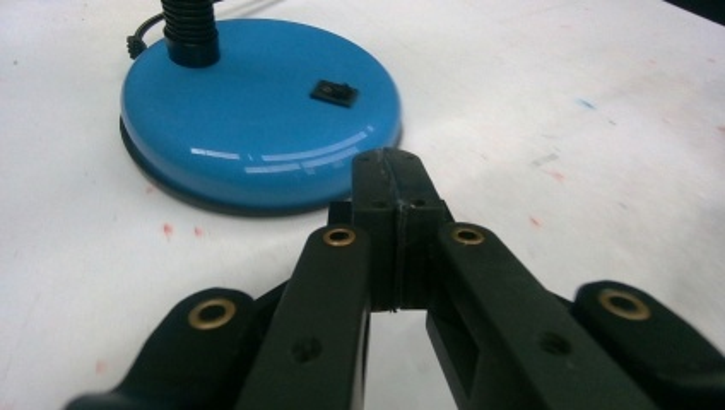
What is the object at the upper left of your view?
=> It is the round blue base of what looks like a desk lamp, with a black flexible neck.
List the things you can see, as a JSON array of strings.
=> ["blue lamp base", "black rocker switch", "black flexible neck", "power cord", "white table surface", "black gripper"]
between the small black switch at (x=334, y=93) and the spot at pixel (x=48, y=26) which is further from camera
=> spot at pixel (x=48, y=26)
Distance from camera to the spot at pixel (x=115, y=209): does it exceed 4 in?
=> Yes.
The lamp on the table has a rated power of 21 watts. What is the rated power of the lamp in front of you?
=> 21 watts
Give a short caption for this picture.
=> Closed black gripper facing a lamp base
